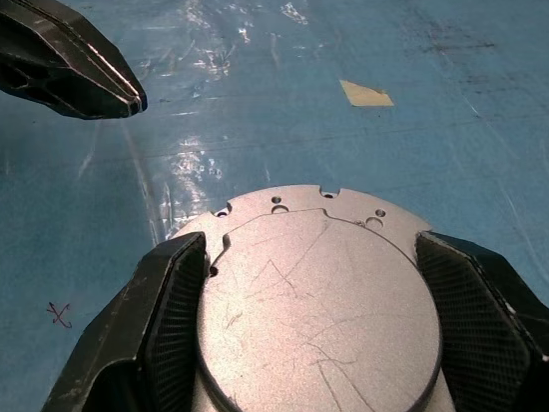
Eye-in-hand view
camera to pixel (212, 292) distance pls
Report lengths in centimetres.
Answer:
8.7 cm
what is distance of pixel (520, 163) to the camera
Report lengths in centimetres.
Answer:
19.6 cm
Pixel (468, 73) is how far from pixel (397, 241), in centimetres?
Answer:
20.2 cm
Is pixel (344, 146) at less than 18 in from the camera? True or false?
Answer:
true
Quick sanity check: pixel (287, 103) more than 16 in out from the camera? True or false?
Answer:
false
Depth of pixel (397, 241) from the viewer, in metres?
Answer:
0.105 m
